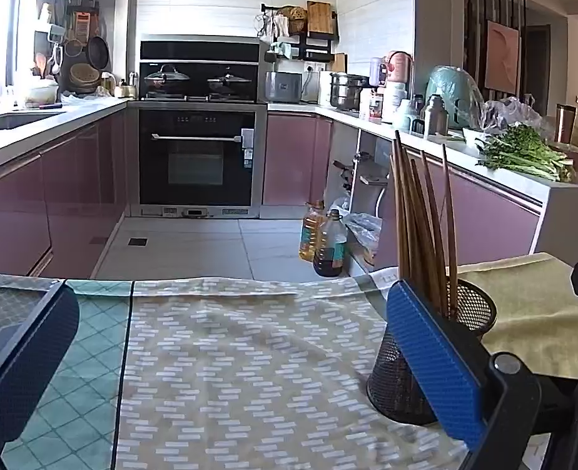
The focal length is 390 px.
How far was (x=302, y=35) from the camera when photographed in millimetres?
2676

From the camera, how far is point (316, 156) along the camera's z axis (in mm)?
2539

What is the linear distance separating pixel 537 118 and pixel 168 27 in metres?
2.505

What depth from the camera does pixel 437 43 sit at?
1758 millimetres

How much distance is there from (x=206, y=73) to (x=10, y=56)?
1336 millimetres

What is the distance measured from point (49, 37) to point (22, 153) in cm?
153.0

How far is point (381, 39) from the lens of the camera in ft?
6.786

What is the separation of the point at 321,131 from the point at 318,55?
2.638ft

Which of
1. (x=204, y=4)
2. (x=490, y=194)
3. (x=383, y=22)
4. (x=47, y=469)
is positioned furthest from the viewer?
(x=204, y=4)

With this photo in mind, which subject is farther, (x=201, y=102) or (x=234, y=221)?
(x=234, y=221)

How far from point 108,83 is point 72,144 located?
1.393 metres

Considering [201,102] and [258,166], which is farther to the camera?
[258,166]

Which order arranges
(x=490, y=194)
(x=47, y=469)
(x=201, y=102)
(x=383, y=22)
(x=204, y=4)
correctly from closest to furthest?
(x=47, y=469)
(x=490, y=194)
(x=383, y=22)
(x=201, y=102)
(x=204, y=4)

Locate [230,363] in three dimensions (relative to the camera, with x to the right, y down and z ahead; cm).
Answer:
(-4.9, 11.6, 33.1)

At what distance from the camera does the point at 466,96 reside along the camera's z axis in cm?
162.5

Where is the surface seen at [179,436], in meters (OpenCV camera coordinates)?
(-0.073, 0.150, 0.247)

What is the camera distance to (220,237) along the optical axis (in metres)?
2.318

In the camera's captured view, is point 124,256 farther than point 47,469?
Yes

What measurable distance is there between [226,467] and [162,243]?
2045 mm

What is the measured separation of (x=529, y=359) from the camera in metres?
0.341

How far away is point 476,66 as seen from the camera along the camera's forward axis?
3180 millimetres

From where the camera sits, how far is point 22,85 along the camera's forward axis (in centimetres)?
157.8

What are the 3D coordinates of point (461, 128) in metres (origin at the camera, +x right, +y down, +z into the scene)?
(0.840, -0.472, 1.668)
